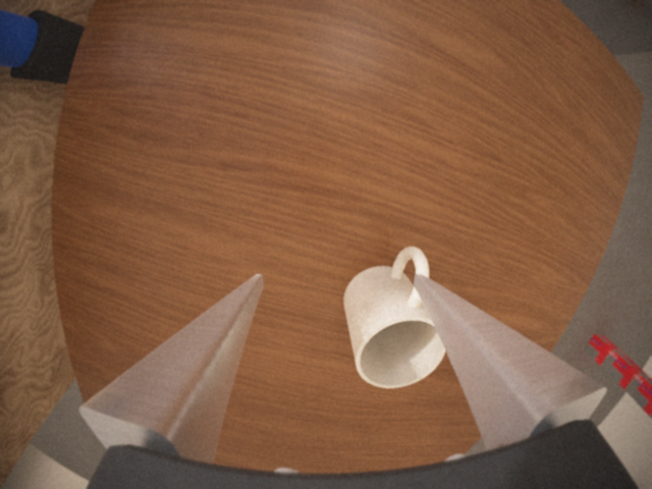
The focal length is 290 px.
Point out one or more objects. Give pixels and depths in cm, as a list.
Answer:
- mug (396, 342): 26.7 cm

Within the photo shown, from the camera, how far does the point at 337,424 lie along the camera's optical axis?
14.06 inches

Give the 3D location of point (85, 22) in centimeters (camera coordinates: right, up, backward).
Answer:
(-36.2, 33.3, -23.7)

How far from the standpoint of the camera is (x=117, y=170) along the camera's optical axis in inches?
9.15

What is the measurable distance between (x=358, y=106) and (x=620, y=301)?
8.401ft

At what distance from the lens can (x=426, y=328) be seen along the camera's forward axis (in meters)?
0.24

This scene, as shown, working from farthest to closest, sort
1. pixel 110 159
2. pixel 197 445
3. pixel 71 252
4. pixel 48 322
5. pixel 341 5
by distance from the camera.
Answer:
1. pixel 48 322
2. pixel 71 252
3. pixel 110 159
4. pixel 341 5
5. pixel 197 445

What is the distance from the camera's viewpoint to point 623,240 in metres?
1.20

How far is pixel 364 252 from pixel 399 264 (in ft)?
0.13

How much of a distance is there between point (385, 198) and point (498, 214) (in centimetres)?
12.7

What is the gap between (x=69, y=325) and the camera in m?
0.29

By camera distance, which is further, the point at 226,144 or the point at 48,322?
the point at 48,322

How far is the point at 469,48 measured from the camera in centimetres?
21.1

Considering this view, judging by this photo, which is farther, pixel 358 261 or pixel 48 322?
pixel 48 322

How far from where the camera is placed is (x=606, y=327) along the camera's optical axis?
144.6 centimetres

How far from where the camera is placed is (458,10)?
19.7 cm

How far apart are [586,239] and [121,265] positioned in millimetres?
578

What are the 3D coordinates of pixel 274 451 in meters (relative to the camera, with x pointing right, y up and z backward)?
(-0.082, -0.331, -0.379)
